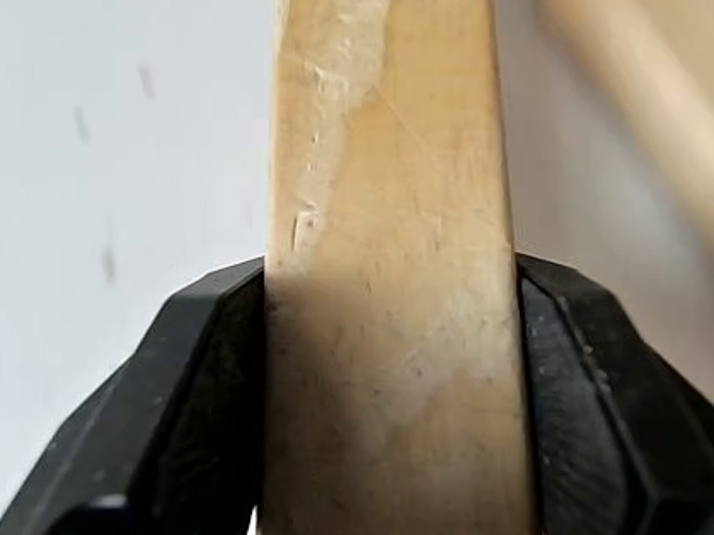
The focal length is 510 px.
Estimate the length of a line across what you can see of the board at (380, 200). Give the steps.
Actual size ≈ 3.7 cm
Endpoints: (271, 200), (506, 200)
Size in the image = 506 - 271 = 235 px
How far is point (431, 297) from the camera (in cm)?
7.7
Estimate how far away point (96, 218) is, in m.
0.119
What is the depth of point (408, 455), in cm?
7.3
